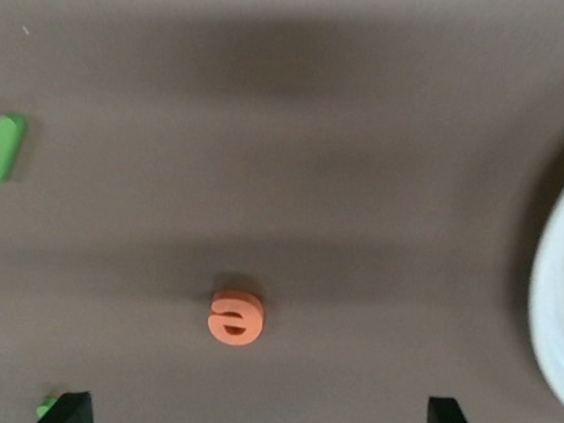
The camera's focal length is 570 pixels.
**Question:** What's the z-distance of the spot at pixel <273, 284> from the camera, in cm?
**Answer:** Roughly 26 centimeters from the viewpoint.

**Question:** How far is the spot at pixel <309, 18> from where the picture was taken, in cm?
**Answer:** Approximately 22 centimeters.

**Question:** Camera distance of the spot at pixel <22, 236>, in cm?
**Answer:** It's about 26 centimeters away.

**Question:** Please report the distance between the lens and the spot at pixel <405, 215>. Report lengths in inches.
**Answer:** 10 inches, roughly.

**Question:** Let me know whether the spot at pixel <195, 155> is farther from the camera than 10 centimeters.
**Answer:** yes

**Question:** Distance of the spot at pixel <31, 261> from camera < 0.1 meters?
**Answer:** no

